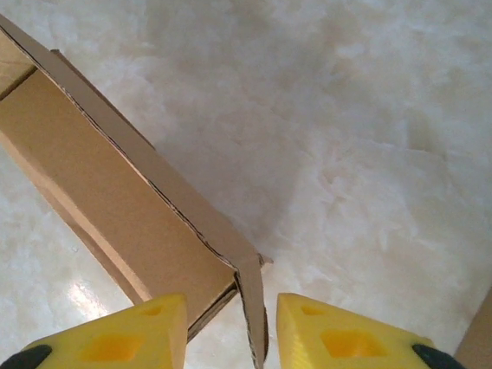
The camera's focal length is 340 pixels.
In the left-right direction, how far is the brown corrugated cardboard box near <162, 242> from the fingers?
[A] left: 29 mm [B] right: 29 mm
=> [A] left: 29 mm
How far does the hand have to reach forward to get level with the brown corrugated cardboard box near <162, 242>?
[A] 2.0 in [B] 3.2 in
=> [A] 2.0 in
